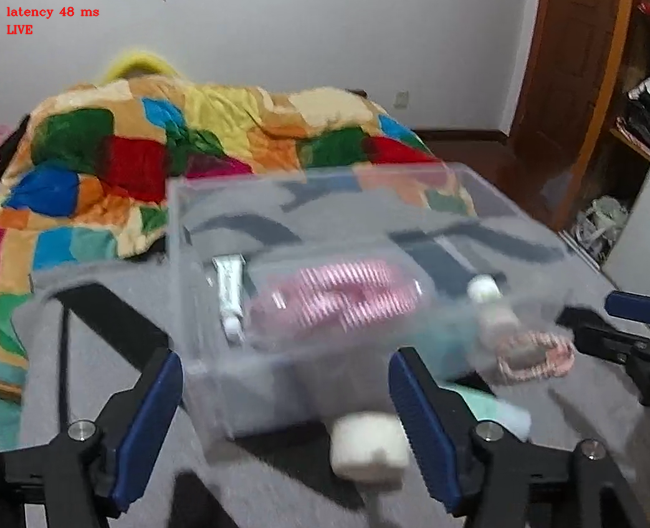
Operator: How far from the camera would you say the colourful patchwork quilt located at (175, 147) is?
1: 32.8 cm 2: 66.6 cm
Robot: 2
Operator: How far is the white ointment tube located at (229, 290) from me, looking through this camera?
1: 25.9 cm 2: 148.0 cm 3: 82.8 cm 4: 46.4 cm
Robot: 1
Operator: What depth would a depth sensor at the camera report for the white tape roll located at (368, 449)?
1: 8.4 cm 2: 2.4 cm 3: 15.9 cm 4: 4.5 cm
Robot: 3
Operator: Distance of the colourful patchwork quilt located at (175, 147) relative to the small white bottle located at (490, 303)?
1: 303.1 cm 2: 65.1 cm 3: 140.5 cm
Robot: 2
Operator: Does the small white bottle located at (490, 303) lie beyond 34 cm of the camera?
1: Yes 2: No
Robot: 2
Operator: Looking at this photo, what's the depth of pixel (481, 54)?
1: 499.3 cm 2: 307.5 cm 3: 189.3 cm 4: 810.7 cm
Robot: 3
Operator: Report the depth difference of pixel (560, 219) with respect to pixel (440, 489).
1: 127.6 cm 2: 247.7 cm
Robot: 1
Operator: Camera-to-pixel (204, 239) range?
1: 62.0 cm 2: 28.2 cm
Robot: 2
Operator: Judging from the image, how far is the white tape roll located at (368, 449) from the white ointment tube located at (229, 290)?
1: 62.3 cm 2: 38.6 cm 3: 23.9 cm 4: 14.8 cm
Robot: 4
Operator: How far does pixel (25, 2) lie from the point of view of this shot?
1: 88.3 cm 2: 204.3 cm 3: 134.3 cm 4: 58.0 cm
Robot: 1
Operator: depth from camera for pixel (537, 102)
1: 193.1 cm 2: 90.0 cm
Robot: 1
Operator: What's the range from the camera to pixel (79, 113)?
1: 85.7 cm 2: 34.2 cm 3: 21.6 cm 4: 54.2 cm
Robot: 4
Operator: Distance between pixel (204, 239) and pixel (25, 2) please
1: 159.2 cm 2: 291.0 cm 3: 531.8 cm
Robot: 1
